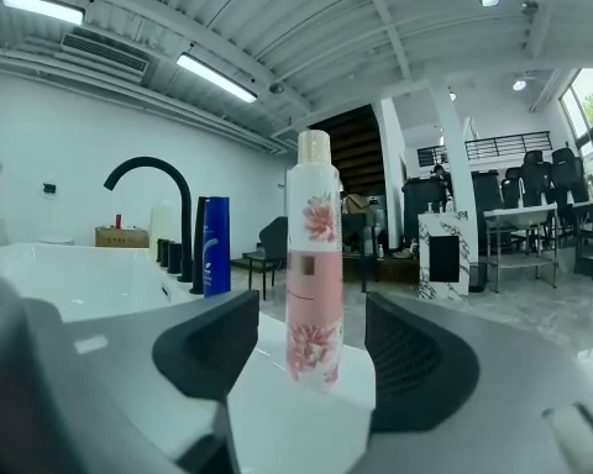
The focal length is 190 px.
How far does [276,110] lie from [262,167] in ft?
4.729

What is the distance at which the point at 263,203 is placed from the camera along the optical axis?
4253 mm

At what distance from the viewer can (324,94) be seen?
250.8 centimetres

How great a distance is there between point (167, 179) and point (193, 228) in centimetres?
93.0

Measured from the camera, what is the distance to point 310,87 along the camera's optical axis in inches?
92.28

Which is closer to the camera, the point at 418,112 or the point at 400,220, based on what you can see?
the point at 400,220

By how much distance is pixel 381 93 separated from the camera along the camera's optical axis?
205.5 centimetres

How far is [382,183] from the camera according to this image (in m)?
3.804

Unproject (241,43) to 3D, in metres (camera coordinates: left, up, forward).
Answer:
(0.744, 2.314, 1.503)

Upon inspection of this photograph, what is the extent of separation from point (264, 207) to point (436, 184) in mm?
3470

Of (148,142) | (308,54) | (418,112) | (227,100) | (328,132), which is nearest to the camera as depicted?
(308,54)

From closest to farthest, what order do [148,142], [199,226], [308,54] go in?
[199,226] < [308,54] < [148,142]

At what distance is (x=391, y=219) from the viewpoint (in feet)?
7.664

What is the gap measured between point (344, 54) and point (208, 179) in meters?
3.011

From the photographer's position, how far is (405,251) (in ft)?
7.155

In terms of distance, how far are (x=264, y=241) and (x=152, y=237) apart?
3.598ft

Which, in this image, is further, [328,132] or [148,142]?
[328,132]

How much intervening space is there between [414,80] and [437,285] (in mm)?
2622

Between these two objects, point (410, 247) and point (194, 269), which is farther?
point (410, 247)

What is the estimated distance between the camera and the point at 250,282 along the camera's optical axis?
2132mm

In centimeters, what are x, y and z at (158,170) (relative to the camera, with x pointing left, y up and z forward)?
(222.3, 96.5, 249.3)

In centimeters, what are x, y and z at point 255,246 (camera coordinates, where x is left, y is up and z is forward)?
(91.2, -21.4, 410.9)

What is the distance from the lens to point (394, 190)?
7.914 ft
